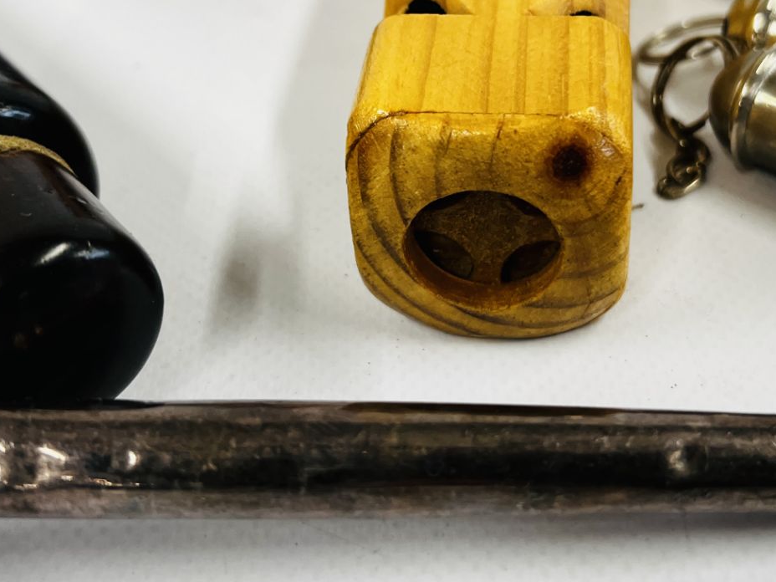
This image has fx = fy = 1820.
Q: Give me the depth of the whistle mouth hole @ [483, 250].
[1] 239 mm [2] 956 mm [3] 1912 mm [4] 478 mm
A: 1
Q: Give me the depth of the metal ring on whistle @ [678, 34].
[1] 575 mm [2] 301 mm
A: 2
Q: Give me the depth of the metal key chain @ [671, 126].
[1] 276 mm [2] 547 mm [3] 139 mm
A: 1
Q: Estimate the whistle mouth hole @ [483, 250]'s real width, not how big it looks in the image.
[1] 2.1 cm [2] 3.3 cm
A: 1
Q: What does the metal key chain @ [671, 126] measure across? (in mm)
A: 9 mm
